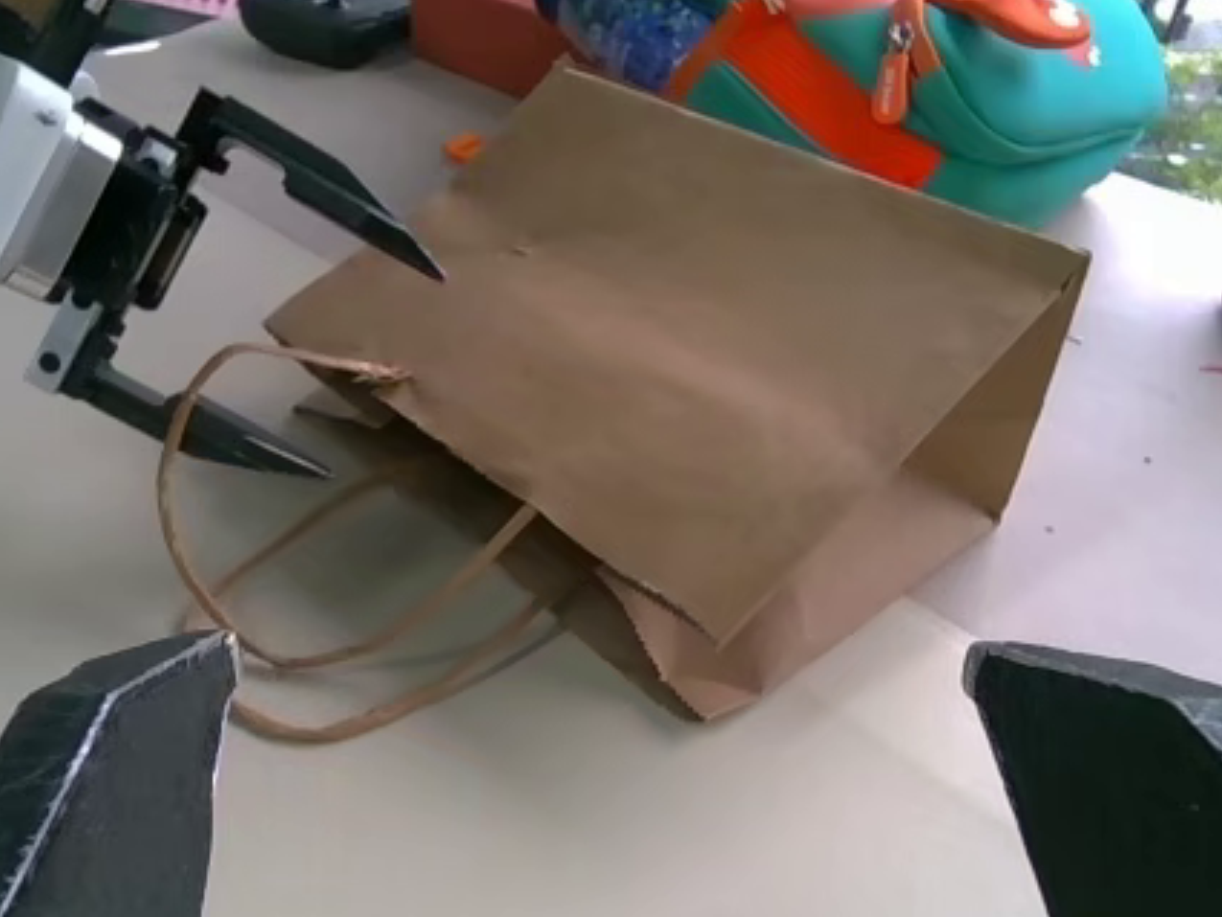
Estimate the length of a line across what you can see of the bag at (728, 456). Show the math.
Physical span ≈ 24.4 cm
Edge pixels: (291, 299), (967, 543)
Apparent span = sqrt((967 - 291)^2 + (543 - 299)^2) = 719 px
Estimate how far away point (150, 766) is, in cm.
8.3
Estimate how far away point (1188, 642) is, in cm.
35.5
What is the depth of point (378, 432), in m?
0.41
